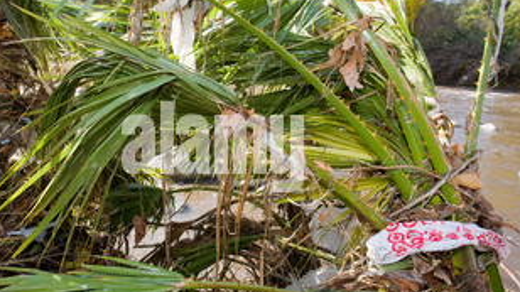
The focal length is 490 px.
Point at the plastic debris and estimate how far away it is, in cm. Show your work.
Pixel: (431, 240)
Edge pixels: (367, 243), (502, 237)
Size in the image = sqrt((502 - 367)**2 + (243 - 237)**2) = 135 px
True size ~ 28.3 cm
Distance from the camera = focal length * true size / size in the image = 490 * 28.3 / 135 = 102.7 cm
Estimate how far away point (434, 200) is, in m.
1.12
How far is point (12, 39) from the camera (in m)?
1.30
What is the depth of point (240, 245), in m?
1.41
